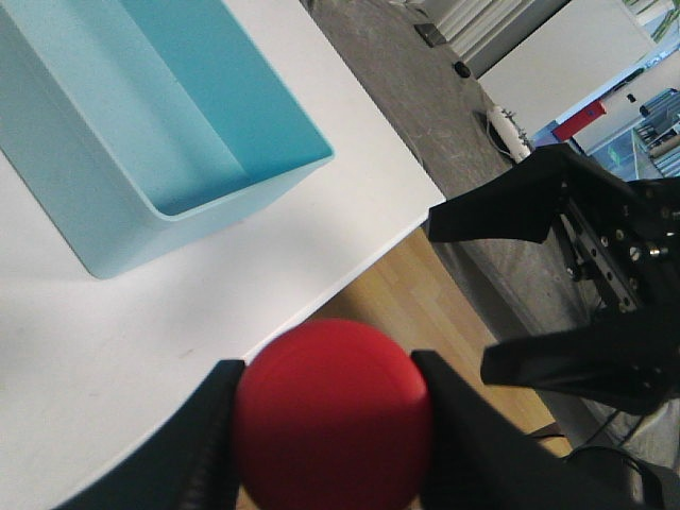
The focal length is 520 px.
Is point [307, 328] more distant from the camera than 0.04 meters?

Yep.

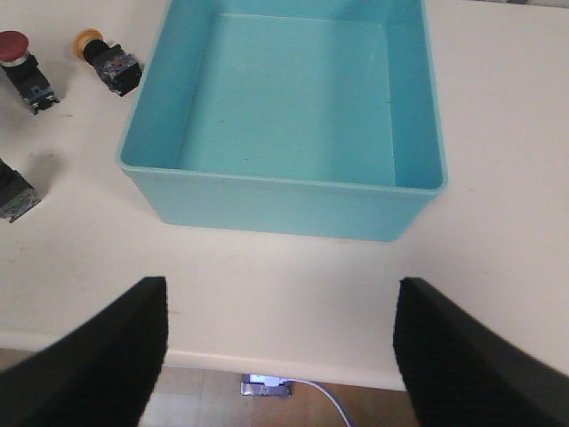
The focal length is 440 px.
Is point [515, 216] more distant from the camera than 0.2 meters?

Yep.

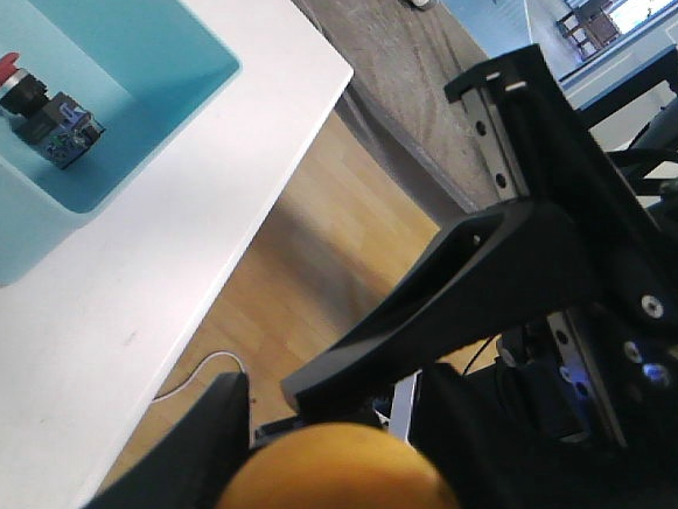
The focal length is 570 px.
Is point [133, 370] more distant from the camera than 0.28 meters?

Yep.

